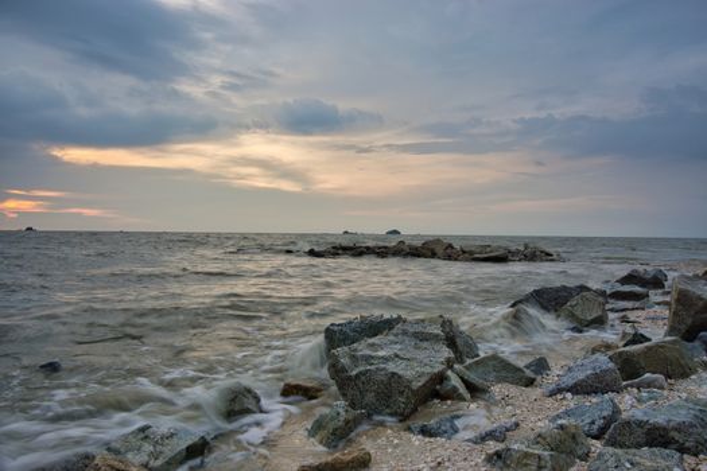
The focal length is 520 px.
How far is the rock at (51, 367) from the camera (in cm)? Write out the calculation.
Opposite edges: (39, 368), (61, 365)
Real size: about 29.6 cm
Size in pixels = sqrt((61 - 39)^2 + (368 - 365)^2) = 22 px
Depth = focal length * real size / size in pixels = 520 * 29.6 / 22 = 699.6 cm
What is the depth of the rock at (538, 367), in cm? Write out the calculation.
Opposite edges: (527, 370), (546, 358)
Real size: about 27.6 cm
Size in pixels = sqrt((546 - 527)^2 + (370 - 358)^2) = 22 px
Depth = focal length * real size / size in pixels = 520 * 27.6 / 22 = 652.4 cm
